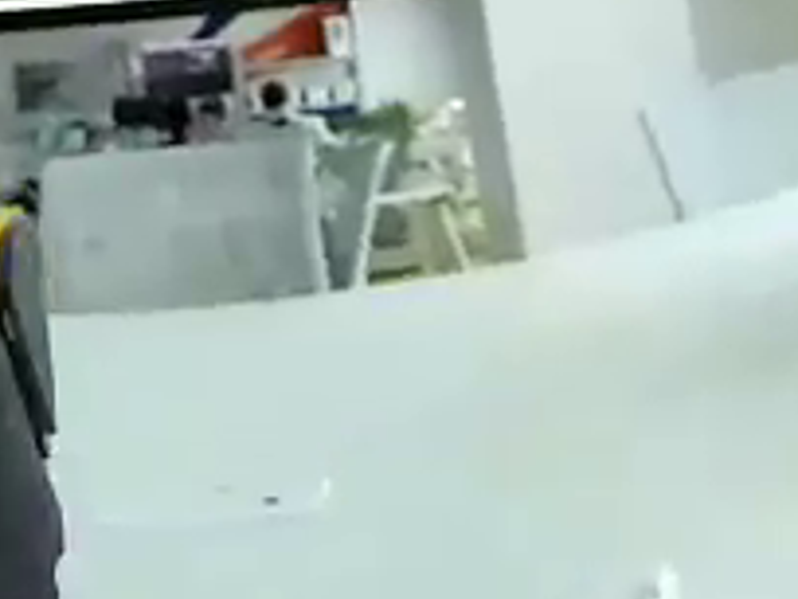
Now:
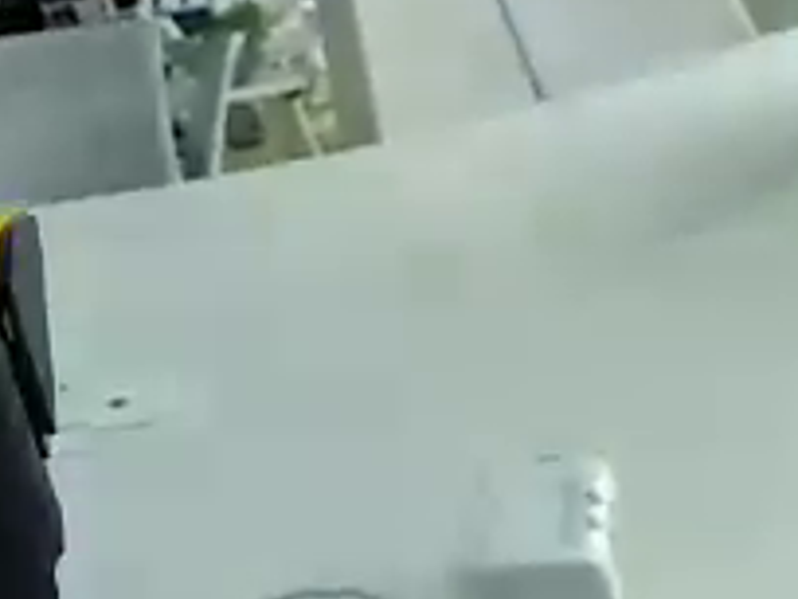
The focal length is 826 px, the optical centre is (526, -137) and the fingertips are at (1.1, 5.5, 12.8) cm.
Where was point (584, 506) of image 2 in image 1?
out of view
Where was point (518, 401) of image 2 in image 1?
[615, 513]
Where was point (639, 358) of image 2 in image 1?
[726, 479]
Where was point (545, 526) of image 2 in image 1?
out of view
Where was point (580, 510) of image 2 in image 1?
out of view
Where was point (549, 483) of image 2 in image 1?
[624, 581]
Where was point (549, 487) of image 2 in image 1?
[623, 584]
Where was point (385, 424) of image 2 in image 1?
[499, 525]
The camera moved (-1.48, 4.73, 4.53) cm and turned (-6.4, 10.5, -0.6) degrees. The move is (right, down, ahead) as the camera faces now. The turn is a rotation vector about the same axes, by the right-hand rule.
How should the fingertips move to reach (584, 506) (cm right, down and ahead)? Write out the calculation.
Match in image 1: out of view, so can't triangulate
Depth by eye ≈ 15.2 cm
Right of the camera ≈ 1.4 cm
Down from the camera ≈ 15.3 cm
Offset = (right, down, depth) − fingertips = (1.4, 15.3, 15.2) − (1.1, 5.5, 12.8) = (0.3, 9.8, 2.4) cm
Would closing now pinch that exact spot? no
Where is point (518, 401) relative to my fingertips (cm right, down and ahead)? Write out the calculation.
Match in image 1: (615, 513)
Lens distortion: too large to triangulate
Depth by eye ≈ 27.1 cm
Right of the camera ≈ -0.3 cm
Down from the camera ≈ 20.8 cm
Offset = (right, down, depth) − fingertips = (-0.3, 20.8, 27.1) − (1.1, 5.5, 12.8) = (-1.4, 15.3, 14.3) cm
Would closing now pinch that exact spot? no
